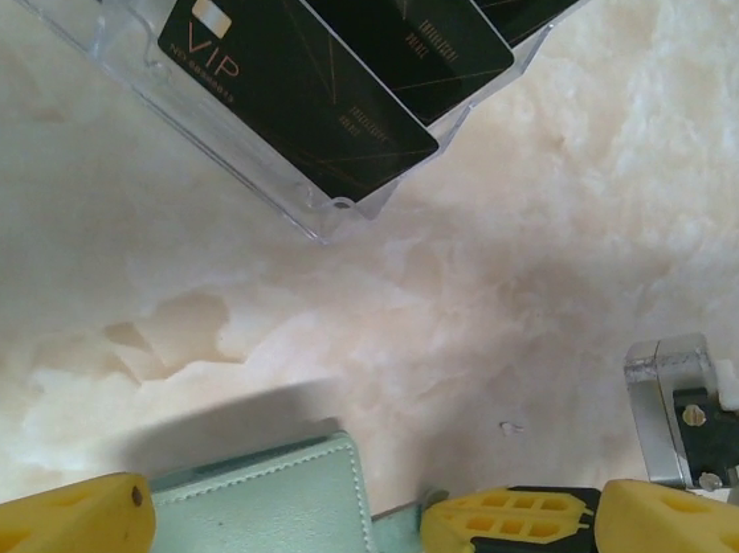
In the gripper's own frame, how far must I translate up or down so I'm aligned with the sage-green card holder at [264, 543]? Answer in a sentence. The gripper's vertical error to the sage-green card holder at [264, 543], expressed in its own frame, is 6.2 cm down.
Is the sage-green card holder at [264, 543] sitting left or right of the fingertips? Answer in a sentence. For alignment with the sage-green card holder at [264, 543], the direction of travel is left.
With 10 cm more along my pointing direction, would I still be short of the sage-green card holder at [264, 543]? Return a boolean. false
